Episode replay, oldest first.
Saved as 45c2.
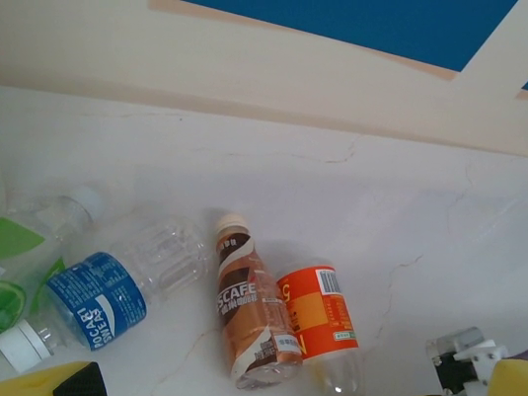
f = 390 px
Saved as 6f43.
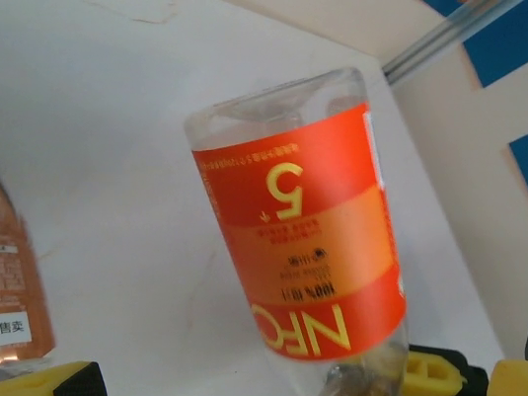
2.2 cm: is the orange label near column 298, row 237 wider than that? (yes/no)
yes

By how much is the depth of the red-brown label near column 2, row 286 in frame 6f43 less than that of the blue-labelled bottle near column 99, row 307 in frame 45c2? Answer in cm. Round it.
9

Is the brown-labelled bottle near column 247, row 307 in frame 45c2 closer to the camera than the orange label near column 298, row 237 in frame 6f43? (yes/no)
no

